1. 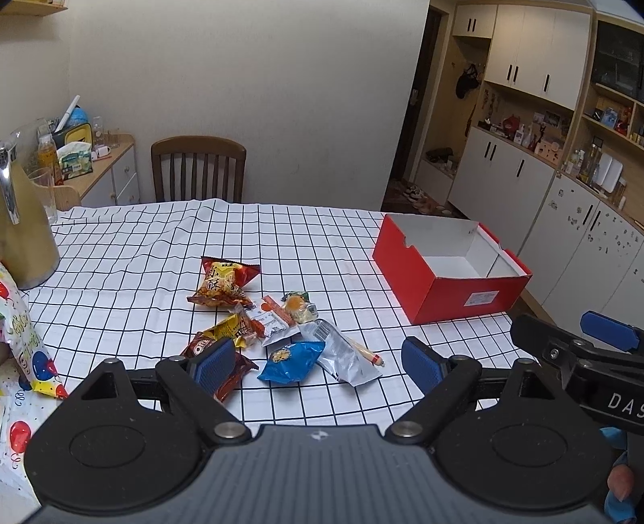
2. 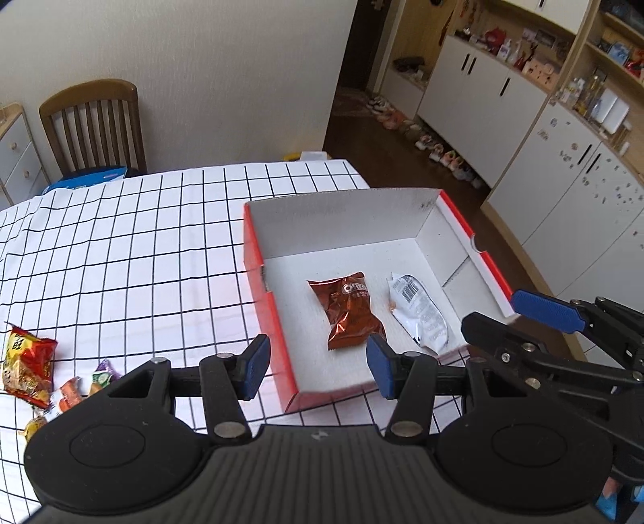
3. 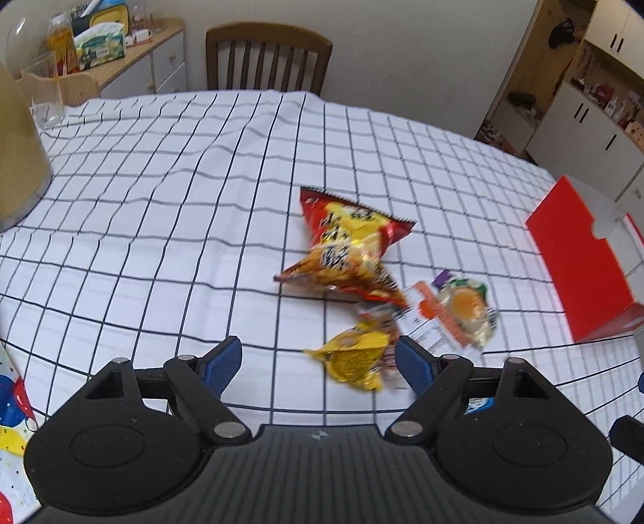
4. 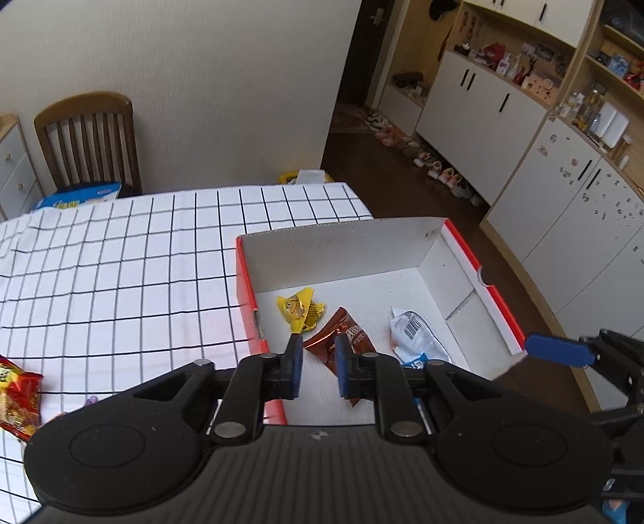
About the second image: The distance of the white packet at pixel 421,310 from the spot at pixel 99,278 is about 17.4 inches.
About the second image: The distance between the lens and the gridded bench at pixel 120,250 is 14.6 inches.
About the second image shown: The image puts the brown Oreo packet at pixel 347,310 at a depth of 12.8 inches.
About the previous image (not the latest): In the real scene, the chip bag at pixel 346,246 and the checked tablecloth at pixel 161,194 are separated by 8.5 inches, point to point.
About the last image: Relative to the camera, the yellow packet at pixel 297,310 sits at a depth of 13.5 inches.
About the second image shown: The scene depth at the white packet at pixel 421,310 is 14.8 inches.
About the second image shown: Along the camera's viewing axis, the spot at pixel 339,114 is 91.6 inches out.
